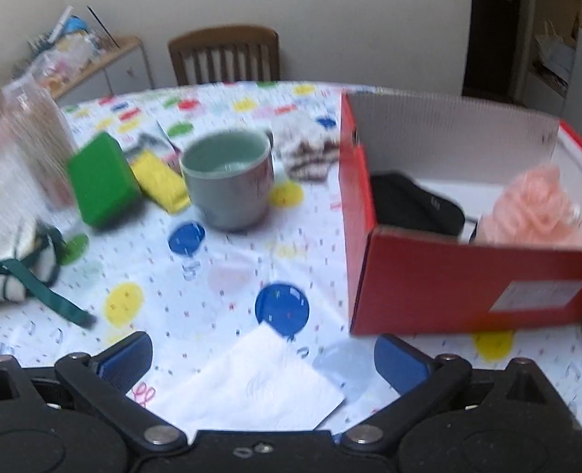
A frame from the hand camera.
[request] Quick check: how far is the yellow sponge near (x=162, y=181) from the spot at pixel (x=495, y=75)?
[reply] The 3D distance between the yellow sponge near (x=162, y=181) and the spot at pixel (x=495, y=75) comes to 3109 millimetres.
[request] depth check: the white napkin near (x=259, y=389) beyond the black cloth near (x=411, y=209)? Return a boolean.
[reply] False
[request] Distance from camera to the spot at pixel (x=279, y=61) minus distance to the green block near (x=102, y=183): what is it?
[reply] How much farther the spot at pixel (x=279, y=61) is than the green block near (x=102, y=183) from the camera: 863 millimetres.
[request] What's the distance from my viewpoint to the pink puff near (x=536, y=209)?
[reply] The pink puff near (x=536, y=209) lies at roughly 235 millimetres from the camera.
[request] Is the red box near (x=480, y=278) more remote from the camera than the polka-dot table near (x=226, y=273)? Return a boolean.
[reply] False
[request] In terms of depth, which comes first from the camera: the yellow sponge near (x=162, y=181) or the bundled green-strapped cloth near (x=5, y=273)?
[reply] Weighing the yellow sponge near (x=162, y=181) against the bundled green-strapped cloth near (x=5, y=273) for camera distance, the nearer is the bundled green-strapped cloth.
